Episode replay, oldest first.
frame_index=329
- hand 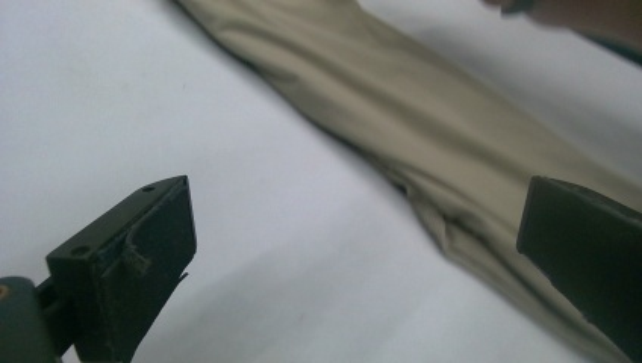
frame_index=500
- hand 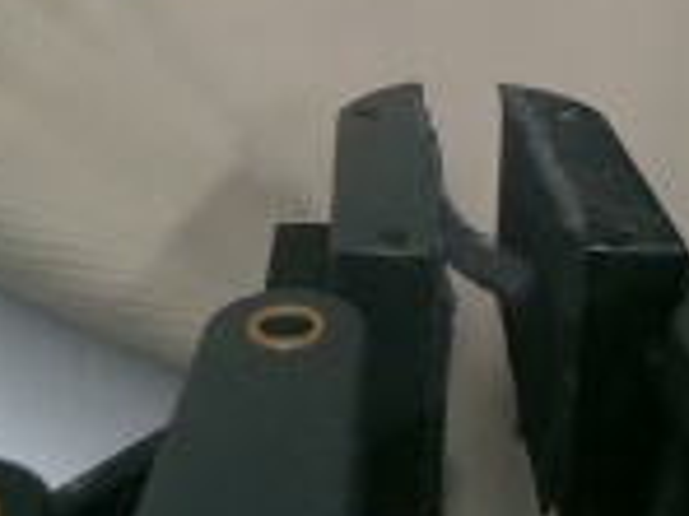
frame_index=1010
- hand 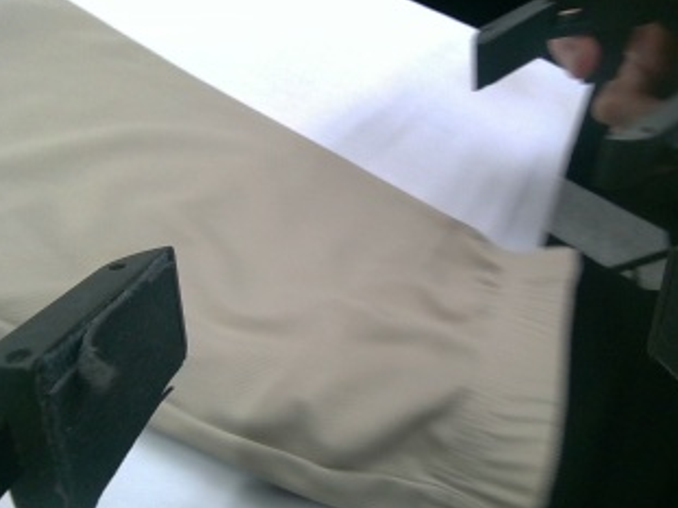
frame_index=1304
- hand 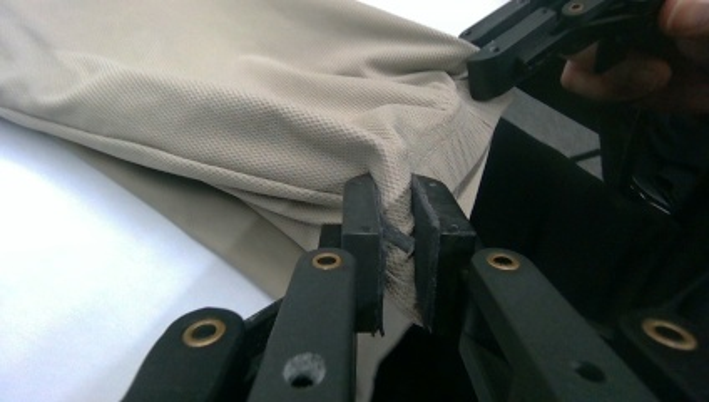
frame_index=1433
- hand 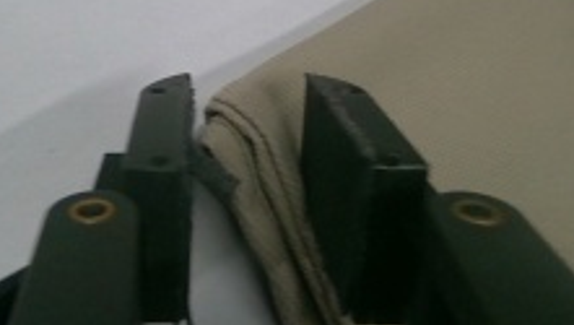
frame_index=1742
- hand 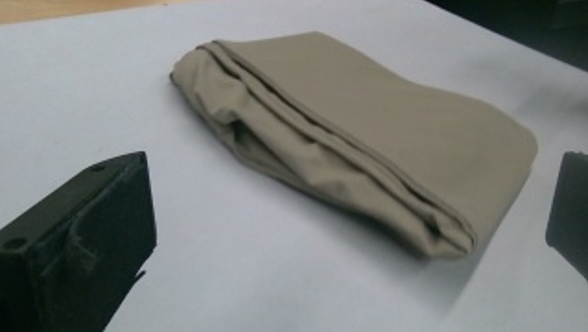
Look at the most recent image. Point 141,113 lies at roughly 25.9 centimetres from the camera.
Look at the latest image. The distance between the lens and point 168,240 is 19.0 centimetres.
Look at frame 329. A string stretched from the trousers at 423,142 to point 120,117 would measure 16.9 centimetres.
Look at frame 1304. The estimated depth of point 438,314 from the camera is 8.1 centimetres.
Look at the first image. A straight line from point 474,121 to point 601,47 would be 35.7 centimetres long.
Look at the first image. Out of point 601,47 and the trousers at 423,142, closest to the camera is the trousers at 423,142.
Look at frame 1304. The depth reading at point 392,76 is 17.1 centimetres.
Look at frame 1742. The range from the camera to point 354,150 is 24.1 centimetres.
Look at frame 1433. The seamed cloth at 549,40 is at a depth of 15.0 centimetres.
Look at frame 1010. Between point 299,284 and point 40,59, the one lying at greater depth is point 40,59.
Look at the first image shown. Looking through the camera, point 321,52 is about 23.2 centimetres away.
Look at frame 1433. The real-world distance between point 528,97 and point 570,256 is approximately 3.7 centimetres.
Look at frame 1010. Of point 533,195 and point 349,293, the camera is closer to point 349,293.
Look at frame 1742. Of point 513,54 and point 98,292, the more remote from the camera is point 513,54.
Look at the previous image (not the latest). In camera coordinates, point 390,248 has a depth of 7.9 centimetres.
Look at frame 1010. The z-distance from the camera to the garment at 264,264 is 20.8 centimetres.
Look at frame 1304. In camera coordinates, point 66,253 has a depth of 12.7 centimetres.
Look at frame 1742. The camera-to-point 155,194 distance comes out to 20.7 centimetres.
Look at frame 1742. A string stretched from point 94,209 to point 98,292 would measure 1.5 centimetres.
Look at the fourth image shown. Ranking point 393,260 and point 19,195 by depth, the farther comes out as point 19,195.
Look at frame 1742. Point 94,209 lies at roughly 7.0 centimetres from the camera.
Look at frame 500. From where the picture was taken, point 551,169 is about 8.8 centimetres away.
